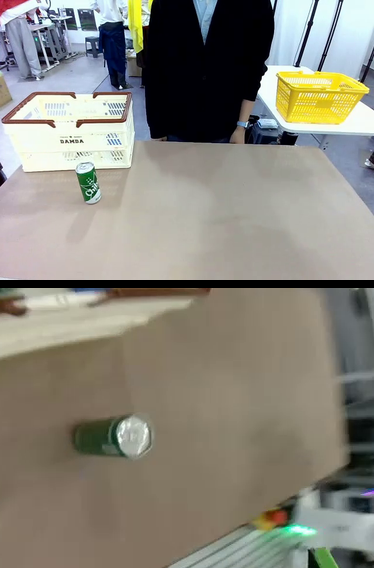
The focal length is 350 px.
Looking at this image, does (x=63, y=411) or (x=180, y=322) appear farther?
(x=180, y=322)

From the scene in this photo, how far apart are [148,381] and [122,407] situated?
0.07 m

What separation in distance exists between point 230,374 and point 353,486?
2557 mm

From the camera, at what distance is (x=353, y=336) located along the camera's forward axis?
3394 mm

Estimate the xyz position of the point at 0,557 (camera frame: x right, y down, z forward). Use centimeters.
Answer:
(-25.8, 16.9, 40.4)

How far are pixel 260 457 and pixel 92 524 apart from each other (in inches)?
16.29

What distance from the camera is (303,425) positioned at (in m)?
0.89

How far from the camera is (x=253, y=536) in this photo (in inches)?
36.20

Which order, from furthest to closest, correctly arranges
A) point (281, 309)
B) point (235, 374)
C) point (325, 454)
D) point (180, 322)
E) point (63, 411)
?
point (325, 454) > point (281, 309) > point (235, 374) > point (180, 322) > point (63, 411)

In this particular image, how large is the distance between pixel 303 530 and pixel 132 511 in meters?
0.65

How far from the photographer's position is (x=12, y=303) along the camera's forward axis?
25.1cm

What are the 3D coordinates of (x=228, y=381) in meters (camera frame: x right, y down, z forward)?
(0.085, -0.096, 0.706)

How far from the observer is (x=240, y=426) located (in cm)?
72.1

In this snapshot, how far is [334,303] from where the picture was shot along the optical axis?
3.15m

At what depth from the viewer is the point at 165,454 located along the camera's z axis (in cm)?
59.4

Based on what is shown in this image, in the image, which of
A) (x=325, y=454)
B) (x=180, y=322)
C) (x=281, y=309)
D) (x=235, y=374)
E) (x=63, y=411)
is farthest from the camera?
(x=325, y=454)

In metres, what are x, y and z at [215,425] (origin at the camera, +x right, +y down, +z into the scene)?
(0.055, -0.006, 0.674)

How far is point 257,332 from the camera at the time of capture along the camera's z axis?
30.61 inches

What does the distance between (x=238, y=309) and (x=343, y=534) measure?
0.68 m

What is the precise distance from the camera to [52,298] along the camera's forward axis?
0.919 feet

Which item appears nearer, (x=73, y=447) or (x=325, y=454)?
(x=73, y=447)

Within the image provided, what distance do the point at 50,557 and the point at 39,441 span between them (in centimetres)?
16.7

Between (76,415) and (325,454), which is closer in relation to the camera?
(76,415)
